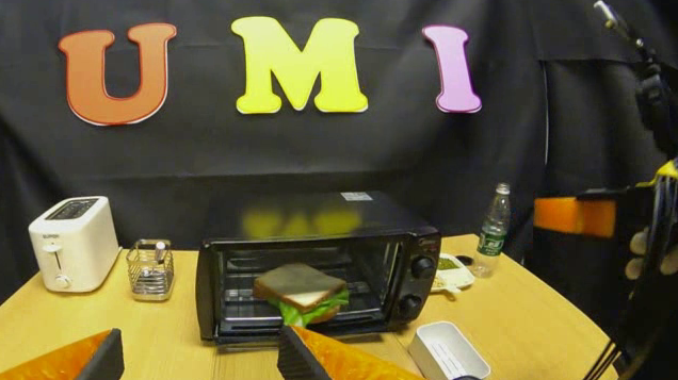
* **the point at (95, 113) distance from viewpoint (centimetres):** 67
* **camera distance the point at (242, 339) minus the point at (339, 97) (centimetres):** -44
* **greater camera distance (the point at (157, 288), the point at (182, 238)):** point at (182, 238)
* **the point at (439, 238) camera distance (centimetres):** 49
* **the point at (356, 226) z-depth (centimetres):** 49
